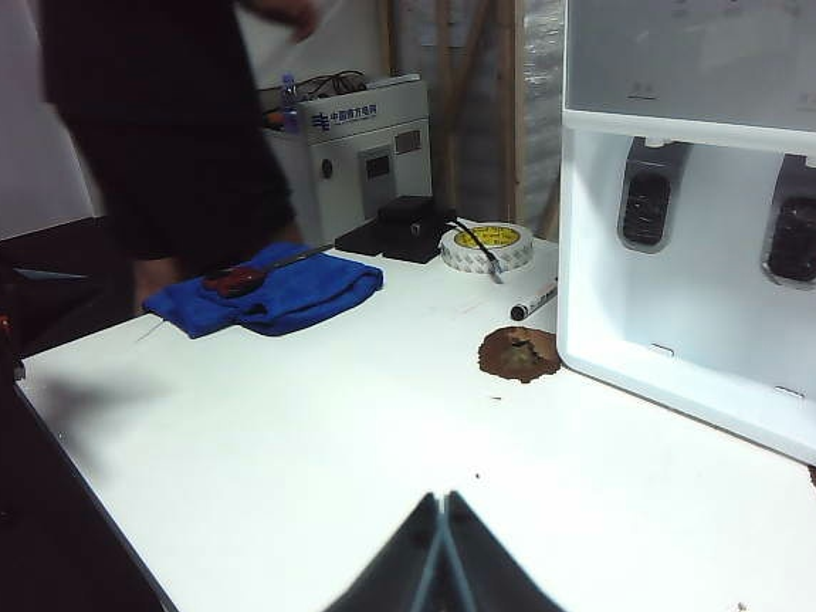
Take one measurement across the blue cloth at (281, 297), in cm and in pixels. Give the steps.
Actual span: about 24.5 cm
Endpoints: (168, 320), (382, 278)
Apparent span = sqrt((382 - 168)^2 + (320 - 278)^2) = 218 px
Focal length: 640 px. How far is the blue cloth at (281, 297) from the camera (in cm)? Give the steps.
Distance = focal length * actual span / apparent span = 640 * 24.5 / 218 = 71.9 cm
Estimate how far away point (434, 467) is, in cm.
47.4
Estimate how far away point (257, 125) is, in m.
1.057
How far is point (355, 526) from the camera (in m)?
0.428
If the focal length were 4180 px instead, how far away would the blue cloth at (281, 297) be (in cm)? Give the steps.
Distance = focal length * actual span / apparent span = 4180 * 24.5 / 218 = 469.8 cm
